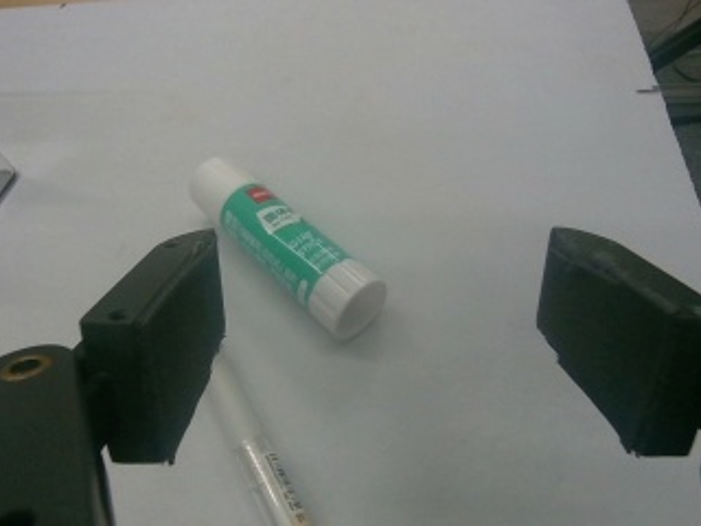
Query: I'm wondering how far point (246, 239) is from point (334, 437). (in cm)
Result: 7.9 centimetres
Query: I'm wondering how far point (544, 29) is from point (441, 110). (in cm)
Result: 8.9 centimetres
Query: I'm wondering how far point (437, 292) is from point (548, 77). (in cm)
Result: 14.3 centimetres
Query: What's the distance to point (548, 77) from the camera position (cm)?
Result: 24.5 centimetres
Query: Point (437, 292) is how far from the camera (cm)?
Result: 18.1 centimetres
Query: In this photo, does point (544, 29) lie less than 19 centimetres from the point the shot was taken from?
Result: No
